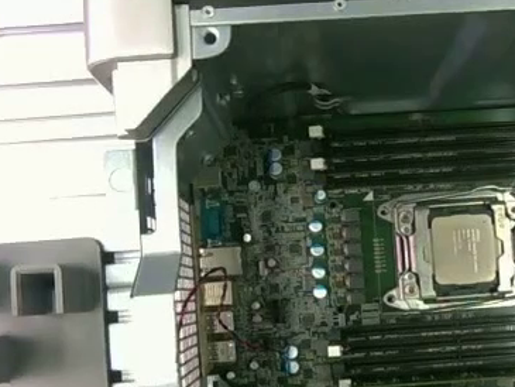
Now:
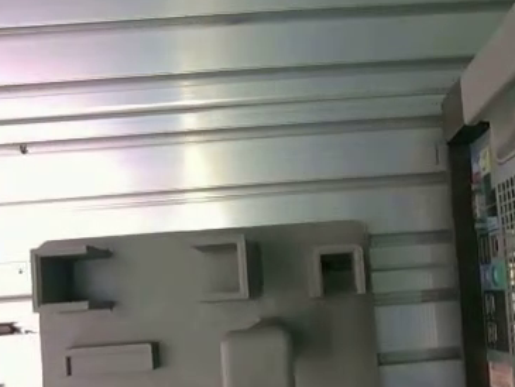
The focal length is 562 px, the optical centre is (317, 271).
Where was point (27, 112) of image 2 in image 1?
out of view
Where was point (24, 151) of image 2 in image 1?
out of view
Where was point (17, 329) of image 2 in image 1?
out of view
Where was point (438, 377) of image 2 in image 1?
out of view
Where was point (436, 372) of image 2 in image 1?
out of view
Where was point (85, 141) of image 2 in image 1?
out of view
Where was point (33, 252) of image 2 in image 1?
out of view
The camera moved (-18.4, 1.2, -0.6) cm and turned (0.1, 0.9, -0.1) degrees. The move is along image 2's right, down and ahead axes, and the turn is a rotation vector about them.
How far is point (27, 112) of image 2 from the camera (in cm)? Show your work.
Same point in image 1: out of view, so can't triangulate
Depth ≈ 37.5 cm
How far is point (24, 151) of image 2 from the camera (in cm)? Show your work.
Same point in image 1: out of view, so can't triangulate
Depth ≈ 37.5 cm
